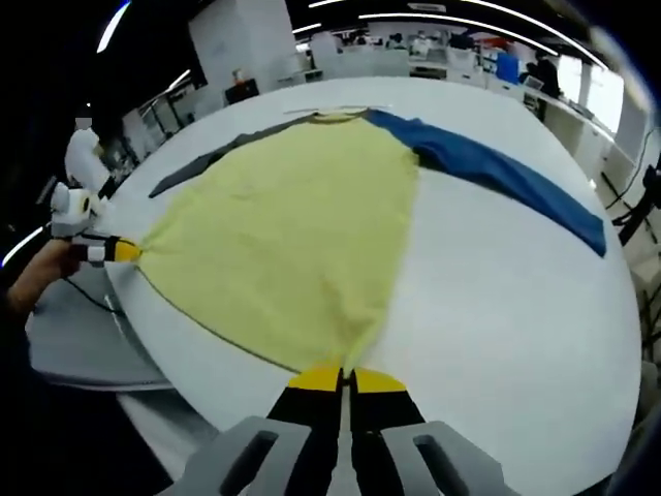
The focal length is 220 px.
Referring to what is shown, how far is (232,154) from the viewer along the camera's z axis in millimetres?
330

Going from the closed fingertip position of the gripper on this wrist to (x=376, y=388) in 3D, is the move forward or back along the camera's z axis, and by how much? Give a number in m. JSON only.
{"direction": "back", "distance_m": 0.043}

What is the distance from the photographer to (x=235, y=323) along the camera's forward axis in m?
0.153

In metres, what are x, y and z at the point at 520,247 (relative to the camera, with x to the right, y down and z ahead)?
(0.150, -0.014, 0.138)

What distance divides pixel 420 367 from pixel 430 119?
0.393 metres

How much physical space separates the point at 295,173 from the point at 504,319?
0.259 metres

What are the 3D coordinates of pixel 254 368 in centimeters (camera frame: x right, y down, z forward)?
(-6.2, 7.5, 13.7)

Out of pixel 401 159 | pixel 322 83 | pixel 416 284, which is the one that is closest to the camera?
pixel 416 284

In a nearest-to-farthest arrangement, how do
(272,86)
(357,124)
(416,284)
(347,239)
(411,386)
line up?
(411,386)
(416,284)
(347,239)
(357,124)
(272,86)

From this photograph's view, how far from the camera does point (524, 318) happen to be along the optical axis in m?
0.112

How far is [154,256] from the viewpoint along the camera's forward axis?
217 millimetres

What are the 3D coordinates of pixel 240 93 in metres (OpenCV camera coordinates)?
(-1.235, -2.102, 1.863)

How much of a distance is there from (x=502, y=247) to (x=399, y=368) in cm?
12.5

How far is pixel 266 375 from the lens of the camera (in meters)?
0.133

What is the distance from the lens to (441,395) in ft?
0.346

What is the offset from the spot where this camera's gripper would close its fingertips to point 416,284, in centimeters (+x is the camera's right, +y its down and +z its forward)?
(4.1, -4.1, 1.8)

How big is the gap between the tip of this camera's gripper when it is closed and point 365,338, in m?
0.011

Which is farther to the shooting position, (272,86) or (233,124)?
(272,86)

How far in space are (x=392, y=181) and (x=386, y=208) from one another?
41 mm

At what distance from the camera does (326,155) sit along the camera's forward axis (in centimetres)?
25.6

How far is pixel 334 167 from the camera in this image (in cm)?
23.6

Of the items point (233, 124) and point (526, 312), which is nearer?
point (526, 312)

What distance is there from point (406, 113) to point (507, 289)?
0.375 metres

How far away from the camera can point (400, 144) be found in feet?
0.801

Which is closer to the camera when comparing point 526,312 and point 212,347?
point 526,312

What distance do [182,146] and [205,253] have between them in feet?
2.780

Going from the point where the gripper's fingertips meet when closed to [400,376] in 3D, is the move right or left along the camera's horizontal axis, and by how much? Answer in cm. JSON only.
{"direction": "right", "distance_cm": 2.5}
